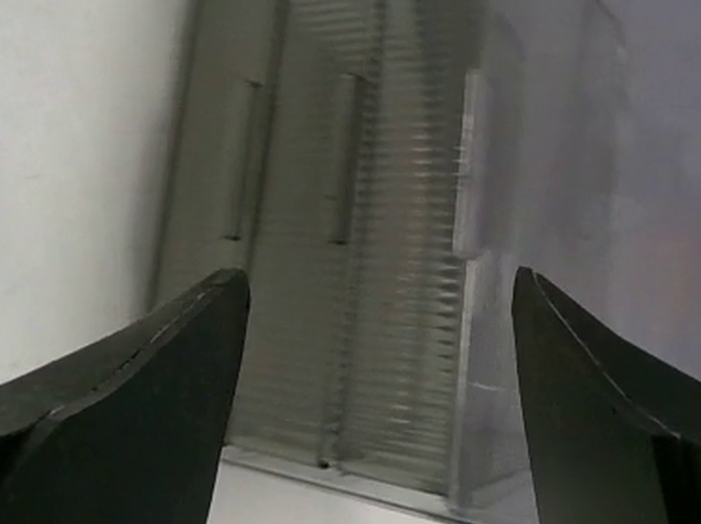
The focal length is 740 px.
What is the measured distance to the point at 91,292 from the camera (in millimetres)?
325

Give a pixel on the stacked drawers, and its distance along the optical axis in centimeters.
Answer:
[342, 216], 29.6 centimeters

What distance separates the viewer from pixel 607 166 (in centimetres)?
41.7

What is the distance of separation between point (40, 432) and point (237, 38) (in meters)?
0.291

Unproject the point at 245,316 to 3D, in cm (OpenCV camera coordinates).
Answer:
(-2.2, 1.1, 15.6)

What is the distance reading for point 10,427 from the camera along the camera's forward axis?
7.4cm

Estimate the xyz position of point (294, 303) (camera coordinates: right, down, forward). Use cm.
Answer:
(-2.2, 1.6, 30.2)

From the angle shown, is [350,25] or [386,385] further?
[350,25]

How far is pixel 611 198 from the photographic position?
0.414 metres

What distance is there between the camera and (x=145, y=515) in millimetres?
100

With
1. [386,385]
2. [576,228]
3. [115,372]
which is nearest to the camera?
[115,372]

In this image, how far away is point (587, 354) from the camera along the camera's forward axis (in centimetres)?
9.8

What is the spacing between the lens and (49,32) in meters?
0.300

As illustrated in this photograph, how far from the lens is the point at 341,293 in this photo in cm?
29.2

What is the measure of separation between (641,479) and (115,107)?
0.303 m

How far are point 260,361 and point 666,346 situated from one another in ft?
0.711

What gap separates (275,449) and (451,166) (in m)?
0.130
